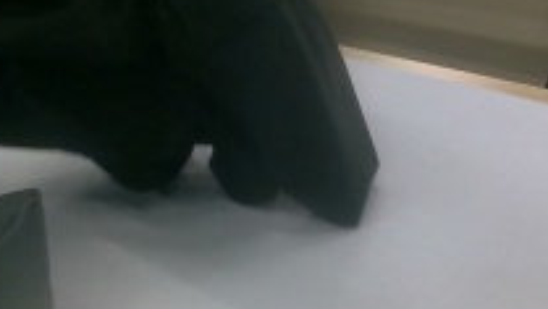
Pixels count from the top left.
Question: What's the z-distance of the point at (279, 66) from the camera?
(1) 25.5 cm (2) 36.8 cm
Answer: (1)

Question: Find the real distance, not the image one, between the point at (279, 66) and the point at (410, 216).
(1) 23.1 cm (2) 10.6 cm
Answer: (2)

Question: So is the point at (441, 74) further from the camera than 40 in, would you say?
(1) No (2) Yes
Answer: (1)

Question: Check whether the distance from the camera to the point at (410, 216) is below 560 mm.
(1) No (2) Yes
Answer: (2)

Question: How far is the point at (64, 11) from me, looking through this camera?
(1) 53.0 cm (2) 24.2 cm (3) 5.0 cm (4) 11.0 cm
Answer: (2)

